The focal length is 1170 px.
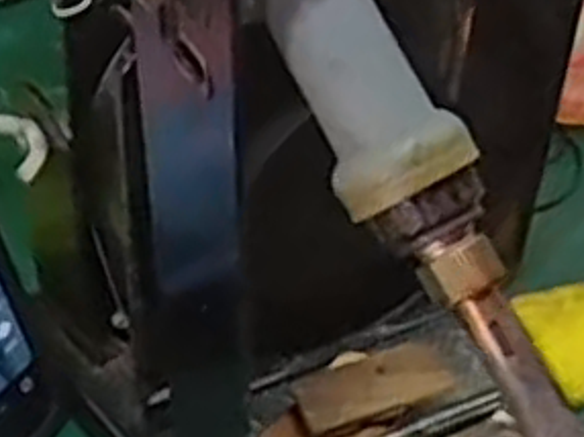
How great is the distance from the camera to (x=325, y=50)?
0.625ft

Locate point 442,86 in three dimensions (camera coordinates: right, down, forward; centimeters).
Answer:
(4.3, -3.8, 34.0)

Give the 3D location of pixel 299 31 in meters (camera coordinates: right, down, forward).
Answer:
(0.001, -0.031, 0.192)

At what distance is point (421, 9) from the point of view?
1.062ft

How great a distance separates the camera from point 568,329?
348 mm

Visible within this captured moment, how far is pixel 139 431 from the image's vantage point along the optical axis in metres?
0.309

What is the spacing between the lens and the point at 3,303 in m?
0.298

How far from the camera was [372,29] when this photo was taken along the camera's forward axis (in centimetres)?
19.4

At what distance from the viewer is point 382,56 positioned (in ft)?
0.638

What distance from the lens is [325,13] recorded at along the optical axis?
191 mm

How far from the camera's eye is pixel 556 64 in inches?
11.62

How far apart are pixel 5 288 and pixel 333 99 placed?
138mm

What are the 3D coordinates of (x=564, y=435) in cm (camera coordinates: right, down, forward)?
(4.4, 3.5, 19.4)
